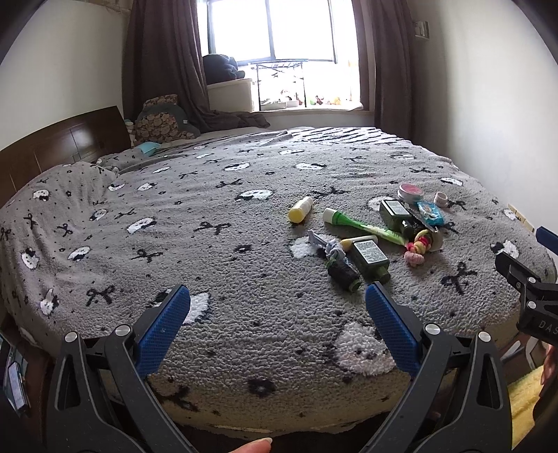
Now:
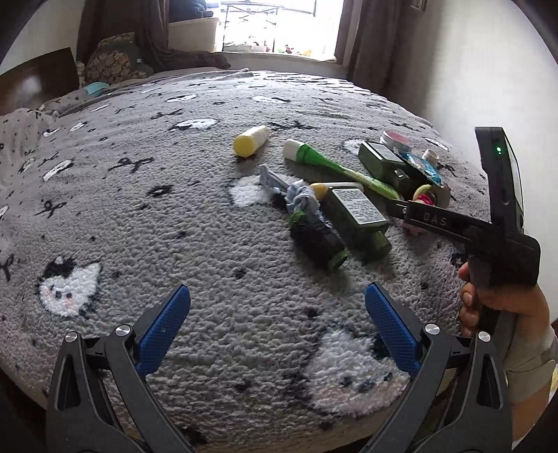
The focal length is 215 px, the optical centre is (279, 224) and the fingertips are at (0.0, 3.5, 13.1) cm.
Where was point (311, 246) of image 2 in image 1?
[339, 278]
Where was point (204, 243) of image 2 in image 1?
[278, 279]
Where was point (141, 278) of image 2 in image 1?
[240, 300]
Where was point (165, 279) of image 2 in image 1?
[256, 299]
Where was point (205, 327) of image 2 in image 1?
[281, 322]
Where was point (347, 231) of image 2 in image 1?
[362, 268]
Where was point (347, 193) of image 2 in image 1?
[363, 244]
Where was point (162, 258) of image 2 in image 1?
[253, 289]
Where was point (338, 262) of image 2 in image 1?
[355, 286]
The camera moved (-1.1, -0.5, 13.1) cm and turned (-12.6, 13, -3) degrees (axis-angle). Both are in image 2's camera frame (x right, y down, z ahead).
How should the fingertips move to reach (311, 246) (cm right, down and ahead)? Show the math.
Same point in image 1: (339, 278)
Lens distortion: too large to triangulate
Depth ~ 16.2 cm
Right of the camera = (x - centre x) * depth / focal length = (311 - 279) * 16.2 / 215 = 2.4 cm
Down from the camera = (y - centre y) * depth / focal length = (246 - 224) * 16.2 / 215 = 1.7 cm
From the fingertips = (right, down, depth) - fingertips = (2.4, 1.7, 16.2) - (0.0, 3.5, 13.1) = (2.4, -1.8, 3.1) cm
Between the fingers? no
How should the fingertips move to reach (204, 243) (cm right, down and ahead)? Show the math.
Same point in image 1: (278, 279)
Lens distortion: too large to triangulate
Depth ~ 16.8 cm
Right of the camera ~ -6.1 cm
Down from the camera ~ 1.5 cm
From the fingertips = (right, down, depth) - fingertips = (-6.1, 1.5, 16.8) - (0.0, 3.5, 13.1) = (-6.1, -2.0, 3.7) cm
Between the fingers? no
